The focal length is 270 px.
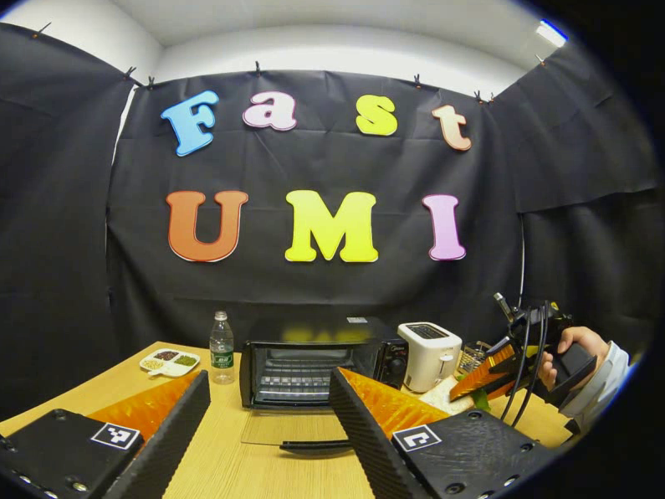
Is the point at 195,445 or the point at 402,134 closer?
the point at 195,445

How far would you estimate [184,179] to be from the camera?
0.882 metres

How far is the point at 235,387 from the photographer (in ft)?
1.790

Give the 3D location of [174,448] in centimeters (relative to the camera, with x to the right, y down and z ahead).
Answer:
(-5.6, 9.0, 6.3)

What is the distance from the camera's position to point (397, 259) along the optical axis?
0.970 meters

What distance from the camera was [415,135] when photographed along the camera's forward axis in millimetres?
1021

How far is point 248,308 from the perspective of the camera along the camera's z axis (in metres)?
0.882

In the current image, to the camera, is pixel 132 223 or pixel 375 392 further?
pixel 132 223

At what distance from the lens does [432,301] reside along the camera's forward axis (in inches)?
37.97

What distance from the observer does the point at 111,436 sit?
41 mm

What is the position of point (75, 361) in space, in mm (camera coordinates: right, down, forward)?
(-851, 443, 511)

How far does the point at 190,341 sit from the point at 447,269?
1.027m

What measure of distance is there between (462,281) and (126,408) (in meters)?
1.097

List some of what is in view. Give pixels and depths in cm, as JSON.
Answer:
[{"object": "open oven", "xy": [300, 362], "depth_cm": 61.8}]

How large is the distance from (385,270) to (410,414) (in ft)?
2.907

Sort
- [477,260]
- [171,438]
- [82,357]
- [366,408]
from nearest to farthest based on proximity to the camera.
[171,438] → [366,408] → [82,357] → [477,260]

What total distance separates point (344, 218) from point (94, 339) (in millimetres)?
1070

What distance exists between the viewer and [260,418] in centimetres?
42.9
